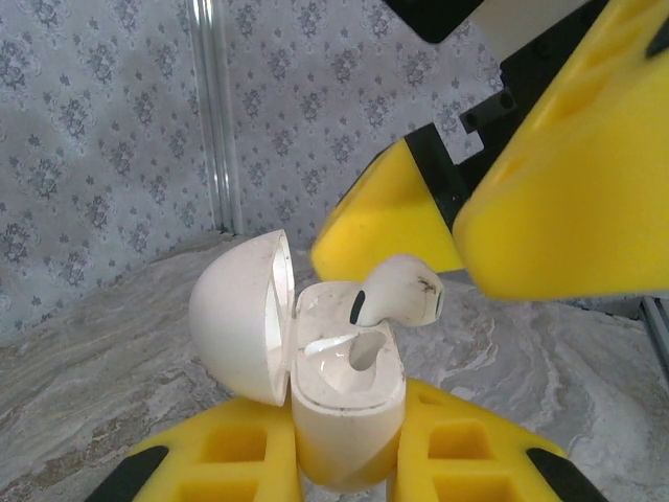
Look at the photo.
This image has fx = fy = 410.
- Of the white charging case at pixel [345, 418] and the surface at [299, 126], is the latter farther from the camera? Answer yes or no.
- Yes
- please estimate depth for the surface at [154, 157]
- 66.4 cm
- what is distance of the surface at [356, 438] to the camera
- 6.2 cm
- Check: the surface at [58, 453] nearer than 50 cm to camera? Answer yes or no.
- Yes
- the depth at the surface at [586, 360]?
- 46.6 cm
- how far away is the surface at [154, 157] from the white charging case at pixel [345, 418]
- 69.3 cm
